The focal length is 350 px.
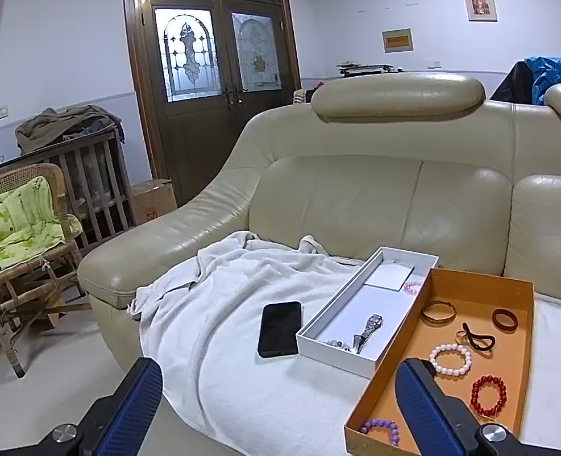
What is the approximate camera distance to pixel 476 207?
2.283 feet

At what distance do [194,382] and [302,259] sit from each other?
37.1 cm

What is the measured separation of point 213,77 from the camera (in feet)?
10.71

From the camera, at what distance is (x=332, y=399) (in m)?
0.44

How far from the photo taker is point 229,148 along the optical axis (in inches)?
140.54

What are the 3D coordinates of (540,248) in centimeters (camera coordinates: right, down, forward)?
(54.0, 2.4, 57.9)

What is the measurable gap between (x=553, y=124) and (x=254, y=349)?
877 mm

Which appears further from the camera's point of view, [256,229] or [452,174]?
[256,229]

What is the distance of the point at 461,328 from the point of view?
503 millimetres

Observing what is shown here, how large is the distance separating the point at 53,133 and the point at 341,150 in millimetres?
1735

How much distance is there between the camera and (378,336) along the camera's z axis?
531 millimetres

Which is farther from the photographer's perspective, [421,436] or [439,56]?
[439,56]

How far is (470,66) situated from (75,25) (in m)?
3.92

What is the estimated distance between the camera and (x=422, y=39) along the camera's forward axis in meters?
3.55

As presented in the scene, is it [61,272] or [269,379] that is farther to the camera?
[61,272]

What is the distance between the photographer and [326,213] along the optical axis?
0.89 meters

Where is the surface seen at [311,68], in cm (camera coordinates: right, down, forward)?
(42.7, -219.2, 441.9)

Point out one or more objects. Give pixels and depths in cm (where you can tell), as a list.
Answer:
- orange tray (526,334)
- black phone (279,328): 58.9 cm
- long white box (333,328): 57.1 cm
- towel (219,334): 60.8 cm
- beige leather sofa (447,197): 73.9 cm
